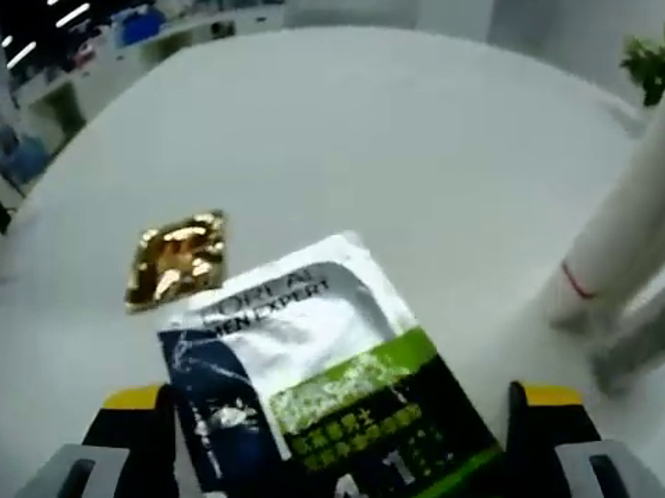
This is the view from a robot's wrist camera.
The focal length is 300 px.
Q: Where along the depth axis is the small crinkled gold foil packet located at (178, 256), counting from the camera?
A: The small crinkled gold foil packet located at (178, 256) sits about 0.159 metres away.
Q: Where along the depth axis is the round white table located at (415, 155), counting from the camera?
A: The round white table located at (415, 155) sits about 0.223 metres away.
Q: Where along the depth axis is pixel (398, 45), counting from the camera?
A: Pixel (398, 45) sits about 0.529 metres away.
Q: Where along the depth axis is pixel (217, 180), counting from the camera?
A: Pixel (217, 180) sits about 0.207 metres away.
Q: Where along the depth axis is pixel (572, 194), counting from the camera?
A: Pixel (572, 194) sits about 0.203 metres away.
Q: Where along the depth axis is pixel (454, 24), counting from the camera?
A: Pixel (454, 24) sits about 1.836 metres away.
